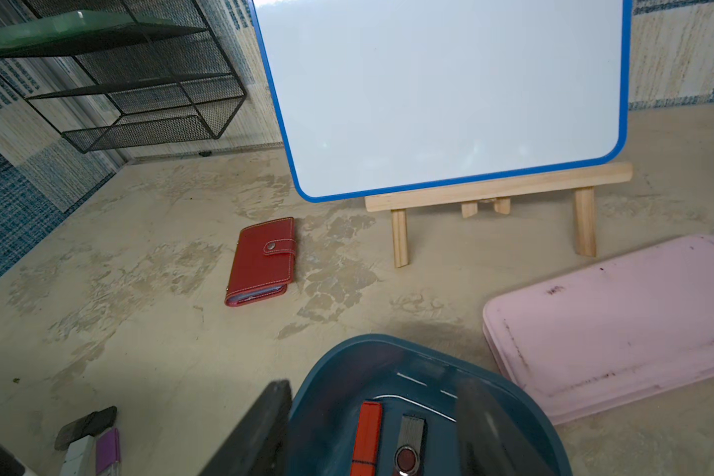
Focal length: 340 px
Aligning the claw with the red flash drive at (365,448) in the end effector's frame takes 0.7 centimeters to the left and 16.9 centimeters down.
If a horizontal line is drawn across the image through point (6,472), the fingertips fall above it.
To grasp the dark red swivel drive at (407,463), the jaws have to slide right.
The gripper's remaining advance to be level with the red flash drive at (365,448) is 8.6 centimeters.
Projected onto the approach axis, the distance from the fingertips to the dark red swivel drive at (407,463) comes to 7.3 centimeters.
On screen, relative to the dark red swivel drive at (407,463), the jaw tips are higher.
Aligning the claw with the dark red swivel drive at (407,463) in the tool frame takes 2.2 centimeters to the right and 16.2 centimeters down.
